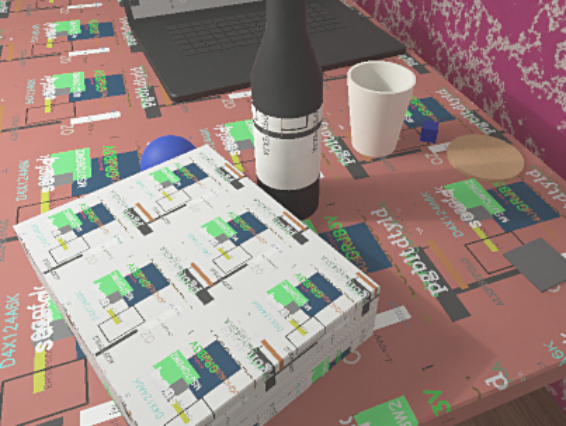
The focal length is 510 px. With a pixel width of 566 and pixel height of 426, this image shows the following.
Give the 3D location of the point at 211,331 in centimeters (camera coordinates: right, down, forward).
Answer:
(-4.4, 7.4, 33.3)

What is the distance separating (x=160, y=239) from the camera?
393 mm

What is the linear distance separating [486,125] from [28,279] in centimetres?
50.9

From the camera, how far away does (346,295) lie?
1.146ft

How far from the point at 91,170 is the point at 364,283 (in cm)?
33.2

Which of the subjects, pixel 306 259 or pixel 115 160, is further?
pixel 115 160

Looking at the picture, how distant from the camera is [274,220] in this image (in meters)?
0.41

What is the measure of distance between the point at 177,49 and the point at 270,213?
1.387 ft

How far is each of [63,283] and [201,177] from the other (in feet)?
0.45

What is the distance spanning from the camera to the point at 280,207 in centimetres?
41.6

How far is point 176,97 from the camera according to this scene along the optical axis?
64.2 cm

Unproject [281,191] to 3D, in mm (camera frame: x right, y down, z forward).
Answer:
(-1, -19, 462)

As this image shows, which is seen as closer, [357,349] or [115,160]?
[357,349]

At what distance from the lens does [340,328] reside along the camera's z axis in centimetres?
34.7

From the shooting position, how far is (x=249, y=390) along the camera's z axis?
0.31m

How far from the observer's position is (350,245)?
18.23 inches
